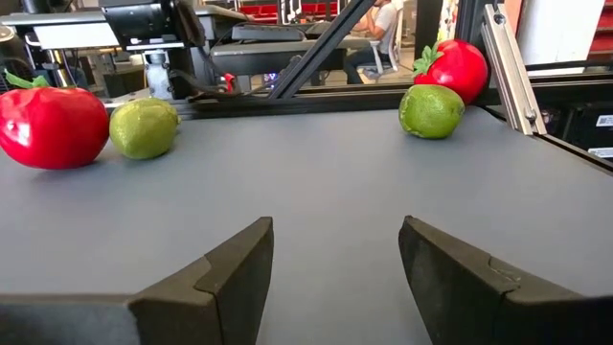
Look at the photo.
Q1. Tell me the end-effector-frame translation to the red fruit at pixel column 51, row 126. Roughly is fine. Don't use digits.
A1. twenty-two centimetres to the left, one centimetre up, fifteen centimetres forward

